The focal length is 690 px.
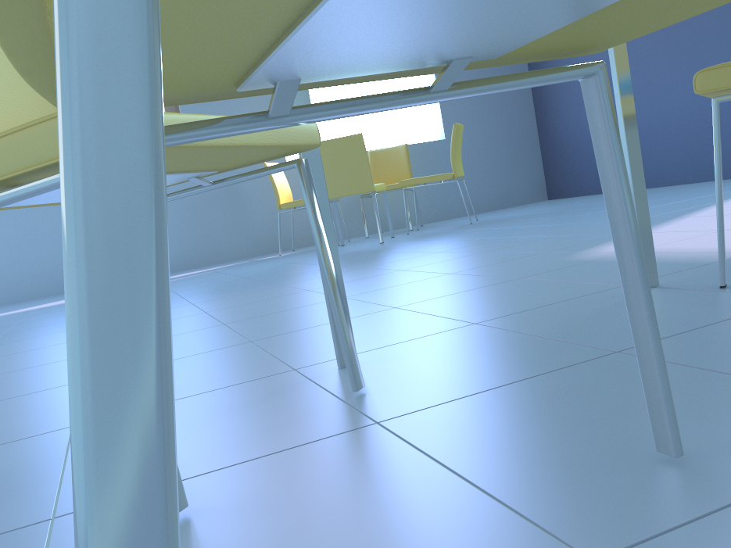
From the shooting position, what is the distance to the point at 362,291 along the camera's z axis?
81.7 inches

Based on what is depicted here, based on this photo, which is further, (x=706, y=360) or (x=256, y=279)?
(x=256, y=279)

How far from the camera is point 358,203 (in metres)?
5.93

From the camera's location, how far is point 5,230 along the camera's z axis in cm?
501

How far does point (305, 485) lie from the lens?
26.1 inches

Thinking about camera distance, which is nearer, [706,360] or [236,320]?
[706,360]

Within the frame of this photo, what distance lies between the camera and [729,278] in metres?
1.29

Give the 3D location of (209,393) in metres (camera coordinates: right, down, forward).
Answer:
(-0.25, 0.19, 1.11)

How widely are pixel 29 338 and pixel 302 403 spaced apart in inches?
73.3

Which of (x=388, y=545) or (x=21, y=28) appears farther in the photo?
(x=388, y=545)

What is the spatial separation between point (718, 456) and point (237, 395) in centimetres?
70

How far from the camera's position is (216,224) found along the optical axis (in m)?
5.52

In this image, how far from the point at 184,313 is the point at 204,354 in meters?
0.90

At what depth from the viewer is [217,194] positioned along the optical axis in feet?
18.1

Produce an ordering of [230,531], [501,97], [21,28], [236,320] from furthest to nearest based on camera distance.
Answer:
[501,97] → [236,320] → [230,531] → [21,28]

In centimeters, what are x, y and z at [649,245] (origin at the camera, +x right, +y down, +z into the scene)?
(55, -6, 133)

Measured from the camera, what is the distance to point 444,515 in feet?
1.80

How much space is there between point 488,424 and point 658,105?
500 centimetres

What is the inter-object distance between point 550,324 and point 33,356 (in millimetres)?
1476

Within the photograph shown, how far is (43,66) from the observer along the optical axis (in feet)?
0.98

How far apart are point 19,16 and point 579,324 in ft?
3.38

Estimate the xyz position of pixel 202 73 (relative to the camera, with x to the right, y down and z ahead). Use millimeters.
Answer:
(-81, -100, 347)

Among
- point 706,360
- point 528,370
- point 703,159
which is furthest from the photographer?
point 703,159
